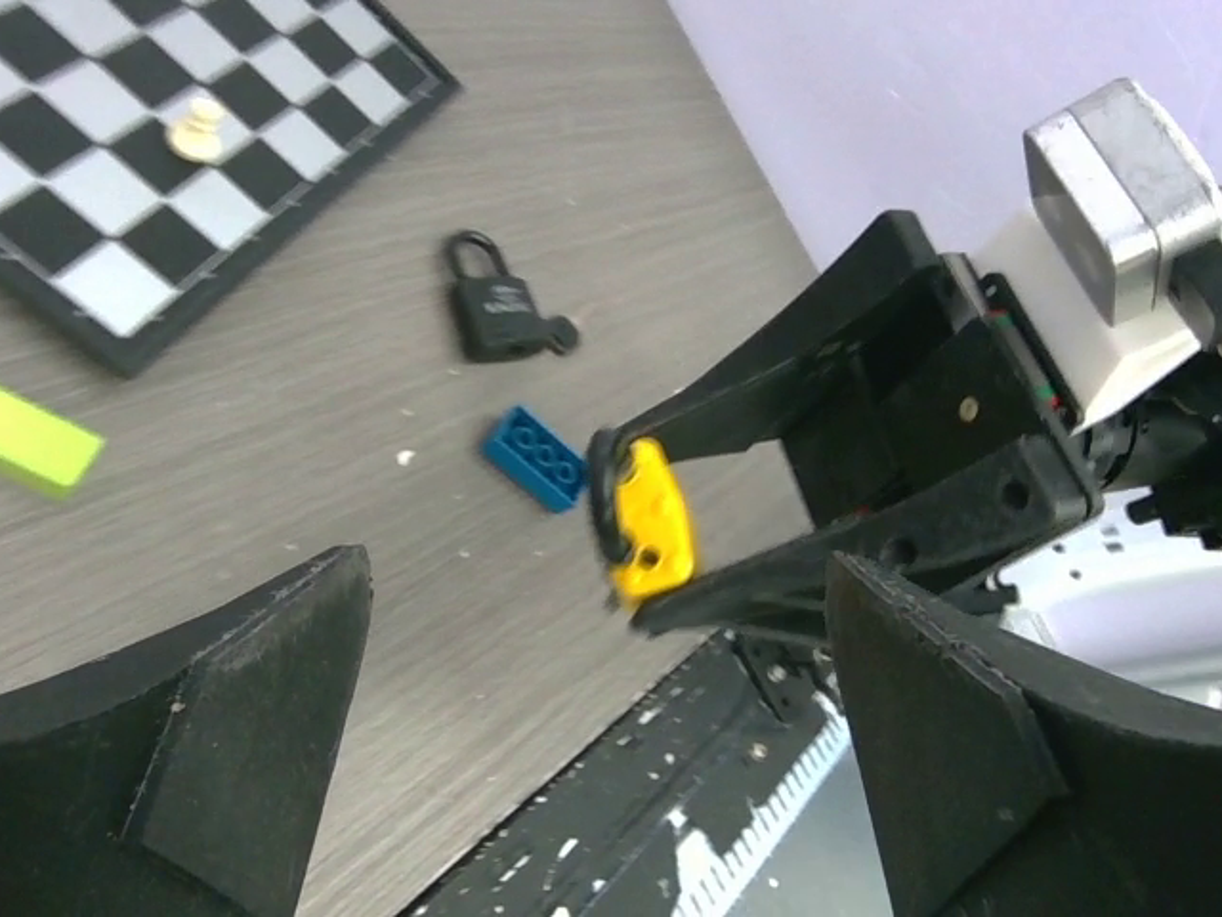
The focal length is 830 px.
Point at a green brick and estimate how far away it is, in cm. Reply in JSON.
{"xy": [18, 436], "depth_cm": 32.5}
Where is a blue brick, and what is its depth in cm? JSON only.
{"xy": [535, 461], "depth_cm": 48.9}
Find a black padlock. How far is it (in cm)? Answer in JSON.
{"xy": [497, 308], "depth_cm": 50.6}
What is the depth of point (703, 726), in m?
0.521
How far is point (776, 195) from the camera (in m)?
0.816
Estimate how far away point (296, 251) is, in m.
0.459
